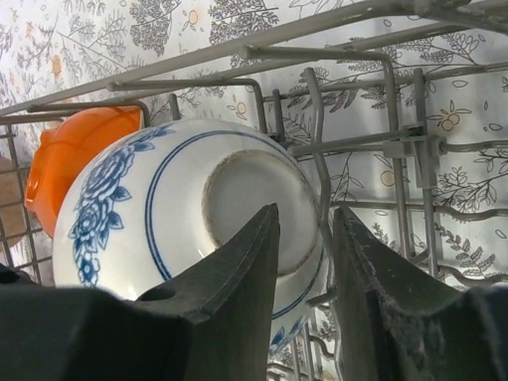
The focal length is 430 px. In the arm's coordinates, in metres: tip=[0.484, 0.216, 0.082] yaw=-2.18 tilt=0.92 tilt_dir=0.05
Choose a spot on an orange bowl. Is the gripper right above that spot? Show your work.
Orange bowl: pixel (93, 127)
Going straight down, the gripper lands at: (404, 176)
Gap right in the image ≈ -0.203 m
Gap up in the image ≈ 0.015 m
Image right, in the arm's axes = (cos(yaw), sin(yaw)) = (cos(-2.18), sin(-2.18)) = (-0.572, -0.820)
Image up, in the arm's axes = (-sin(yaw), cos(yaw)) = (0.820, -0.572)
Move = gap right × image right + gap up × image up = -0.203 × (-0.572, -0.820) + 0.015 × (0.820, -0.572) = (0.128, 0.158) m
New position = tip + move = (0.484, 0.216) + (0.128, 0.158) = (0.612, 0.374) m
Length of the move = √(0.128² + 0.158²) = 0.203 m
Lined up (within 0.02 m)? 0.203 ≥ 0.02, so no
